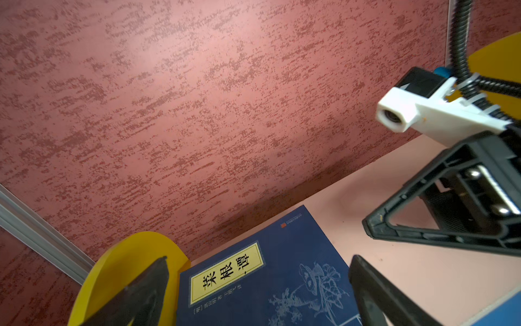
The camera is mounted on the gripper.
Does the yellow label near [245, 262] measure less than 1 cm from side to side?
no
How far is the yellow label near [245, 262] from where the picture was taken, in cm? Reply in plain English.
In this image, the depth of the yellow label near [245, 262] is roughly 22.4 cm.
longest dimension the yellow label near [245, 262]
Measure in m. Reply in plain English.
The real-world length of the yellow label near [245, 262] comes to approximately 0.092 m.
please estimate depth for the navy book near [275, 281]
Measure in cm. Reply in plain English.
The range from the camera to the navy book near [275, 281] is 19.4 cm.
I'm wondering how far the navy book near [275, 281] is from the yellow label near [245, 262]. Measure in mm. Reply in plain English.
The yellow label near [245, 262] and the navy book near [275, 281] sit about 46 mm from each other.
